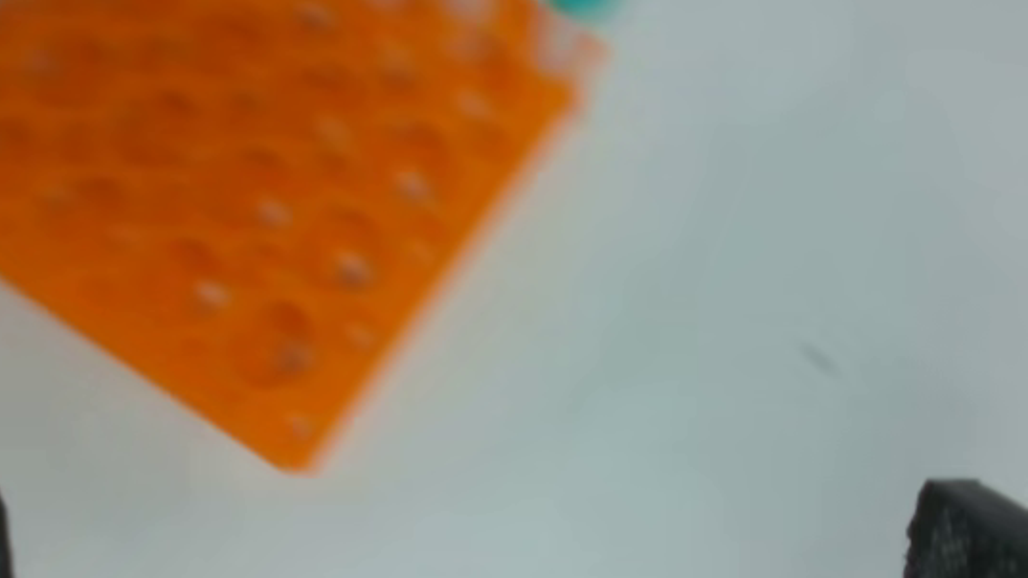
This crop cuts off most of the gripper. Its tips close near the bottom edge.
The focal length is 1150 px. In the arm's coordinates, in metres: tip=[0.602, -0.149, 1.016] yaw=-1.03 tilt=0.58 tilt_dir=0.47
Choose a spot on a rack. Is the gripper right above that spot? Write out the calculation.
Rack: pixel (186, 169)
Where the gripper would land: (391, 510)
Error right in the picture ≈ -0.065 m
Error up in the picture ≈ 0.107 m
Picture right, in the arm's axes = (cos(yaw), sin(yaw)) = (cos(-1.03), sin(-1.03)) = (0.515, -0.857)
Picture up, in the arm's axes = (-sin(yaw), cos(yaw)) = (0.857, 0.515)
Move = error right × picture right + error up × picture up = -0.065 × (0.515, -0.857) + 0.107 × (0.857, 0.515) = (0.058, 0.111) m
Goal = tip + move = (0.602, -0.149) + (0.058, 0.111) = (0.660, -0.038) m
Distance to move = √(0.058² + 0.111²) = 0.125 m
Lined up (within 0.02 m)? 0.125 ≥ 0.02, so no
